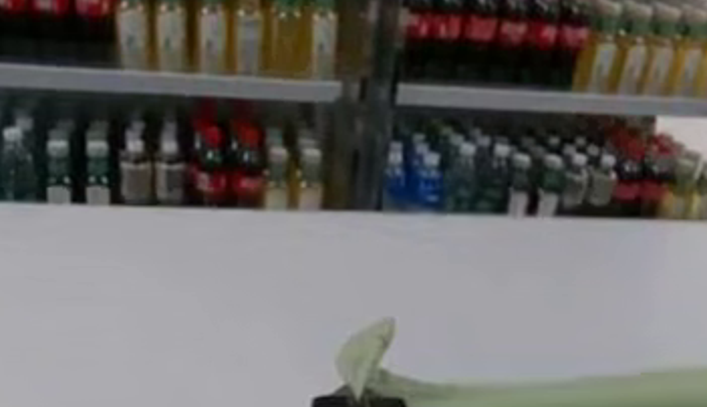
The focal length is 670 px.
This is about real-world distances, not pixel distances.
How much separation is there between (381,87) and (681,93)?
2.414 ft

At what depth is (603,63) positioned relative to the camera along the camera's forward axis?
1456 mm

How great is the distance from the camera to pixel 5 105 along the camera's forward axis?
137.3 centimetres

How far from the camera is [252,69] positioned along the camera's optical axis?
128.4 centimetres

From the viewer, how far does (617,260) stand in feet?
1.758

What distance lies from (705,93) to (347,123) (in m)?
0.838

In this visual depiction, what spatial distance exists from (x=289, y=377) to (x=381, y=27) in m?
0.950

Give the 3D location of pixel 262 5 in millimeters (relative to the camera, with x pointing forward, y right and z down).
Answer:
(1298, -176, -380)

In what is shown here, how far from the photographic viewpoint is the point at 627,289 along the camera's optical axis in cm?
49.4

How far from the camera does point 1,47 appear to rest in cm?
117.2

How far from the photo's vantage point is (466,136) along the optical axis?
1.584 meters

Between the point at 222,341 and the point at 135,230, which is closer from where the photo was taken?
the point at 222,341

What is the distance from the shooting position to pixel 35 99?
141.1 cm

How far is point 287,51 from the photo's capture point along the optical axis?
1301mm

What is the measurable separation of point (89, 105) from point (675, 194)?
1360mm

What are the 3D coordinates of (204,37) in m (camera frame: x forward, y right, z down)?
(1.246, -0.279, -0.308)

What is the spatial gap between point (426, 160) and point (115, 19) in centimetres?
67.9

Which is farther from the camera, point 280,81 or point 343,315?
point 280,81

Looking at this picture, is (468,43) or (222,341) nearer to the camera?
(222,341)

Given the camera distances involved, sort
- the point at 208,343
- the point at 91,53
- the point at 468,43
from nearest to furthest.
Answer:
1. the point at 208,343
2. the point at 91,53
3. the point at 468,43

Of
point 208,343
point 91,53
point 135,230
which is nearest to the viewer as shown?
point 208,343

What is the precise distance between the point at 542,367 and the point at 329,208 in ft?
3.441

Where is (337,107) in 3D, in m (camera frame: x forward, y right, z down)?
(1.344, -0.034, -0.189)
